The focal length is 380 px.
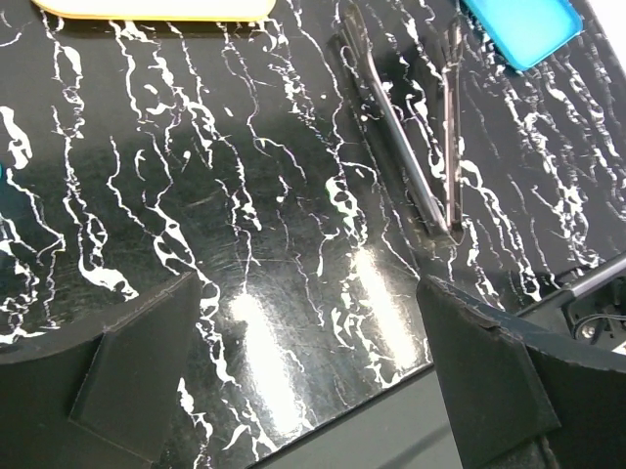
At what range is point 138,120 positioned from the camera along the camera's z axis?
1.067 feet

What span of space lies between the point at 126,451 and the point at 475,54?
21.96 inches

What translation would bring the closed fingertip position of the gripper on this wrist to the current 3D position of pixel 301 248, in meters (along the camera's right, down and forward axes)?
(-0.010, -0.010, 0.199)

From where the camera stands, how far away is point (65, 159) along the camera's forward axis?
29.8 cm

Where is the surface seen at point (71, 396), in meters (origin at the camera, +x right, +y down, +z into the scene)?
(-0.046, 0.030, 0.072)

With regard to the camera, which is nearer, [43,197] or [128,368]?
[128,368]

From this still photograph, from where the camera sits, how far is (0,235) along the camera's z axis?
10.73 inches

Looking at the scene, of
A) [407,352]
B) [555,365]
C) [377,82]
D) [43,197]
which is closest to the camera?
[555,365]

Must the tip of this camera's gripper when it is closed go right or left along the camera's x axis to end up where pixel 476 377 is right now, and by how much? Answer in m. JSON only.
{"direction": "right", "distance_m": 0.044}

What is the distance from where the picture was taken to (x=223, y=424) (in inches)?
11.56

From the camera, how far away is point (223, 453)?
0.948ft

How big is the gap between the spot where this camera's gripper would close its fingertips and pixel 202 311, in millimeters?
186

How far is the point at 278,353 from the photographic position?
0.32 metres

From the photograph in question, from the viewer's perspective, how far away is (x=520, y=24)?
53.9 cm

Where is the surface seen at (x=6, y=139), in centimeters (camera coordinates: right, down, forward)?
(-23.5, -7.6, 28.8)

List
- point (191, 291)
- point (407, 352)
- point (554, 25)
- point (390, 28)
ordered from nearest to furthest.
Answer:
1. point (191, 291)
2. point (407, 352)
3. point (390, 28)
4. point (554, 25)

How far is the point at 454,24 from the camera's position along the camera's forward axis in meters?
0.49

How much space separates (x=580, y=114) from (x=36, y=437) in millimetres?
673

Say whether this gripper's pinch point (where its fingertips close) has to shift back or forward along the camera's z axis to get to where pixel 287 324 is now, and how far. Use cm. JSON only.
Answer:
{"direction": "forward", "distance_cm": 17.9}

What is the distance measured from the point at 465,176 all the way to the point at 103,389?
0.43 metres

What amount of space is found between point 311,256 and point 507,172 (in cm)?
28.0

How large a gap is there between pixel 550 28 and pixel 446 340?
0.64 metres

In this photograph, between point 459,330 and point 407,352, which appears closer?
point 459,330

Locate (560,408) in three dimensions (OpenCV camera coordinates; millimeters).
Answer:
(43, 30, 66)

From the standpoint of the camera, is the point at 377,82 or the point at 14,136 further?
the point at 377,82

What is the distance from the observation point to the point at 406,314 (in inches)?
14.56

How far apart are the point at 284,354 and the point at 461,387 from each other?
23.0 centimetres
